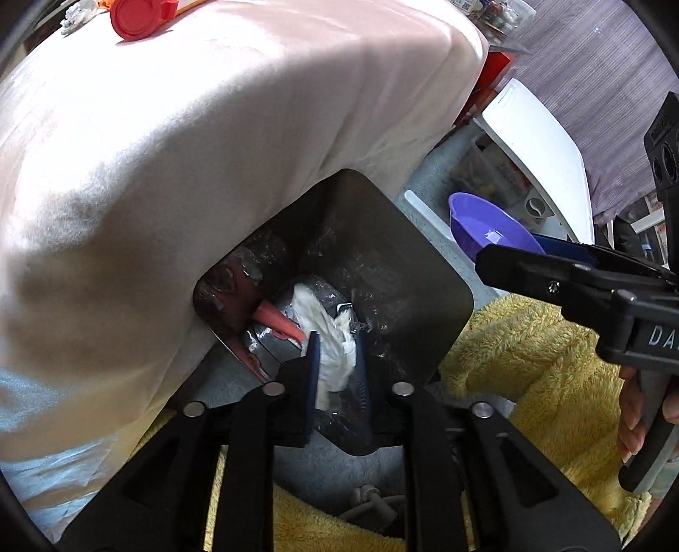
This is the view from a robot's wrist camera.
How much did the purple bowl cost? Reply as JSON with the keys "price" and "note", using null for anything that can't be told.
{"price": null, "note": "The photo does not show what the bowl cost."}
What depth does the camera see the orange-red scrap at (276, 319) at? Roughly is fine. Reply in plain English.
The camera is 36 centimeters from the orange-red scrap at (276, 319).
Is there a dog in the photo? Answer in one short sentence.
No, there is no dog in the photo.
Identify whichever of the black trash bin at (424, 263) and the spot at pixel (145, 338) lies farther from the camera. Reply in plain English.
The black trash bin at (424, 263), by depth.
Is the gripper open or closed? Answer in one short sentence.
The gripper is open, with a gap between its two fingers.
What's the depth of the yellow fluffy blanket at (530, 361) in this frame? Roughly is fine. Reply in plain English.
It's 24 centimeters away.
What distance separates the spot at pixel (333, 289) from the camera? Roughly is fine. Reply in plain English.
Looks like 39 centimeters.
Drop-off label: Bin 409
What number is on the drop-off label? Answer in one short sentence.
The drop-off label says Bin 409.
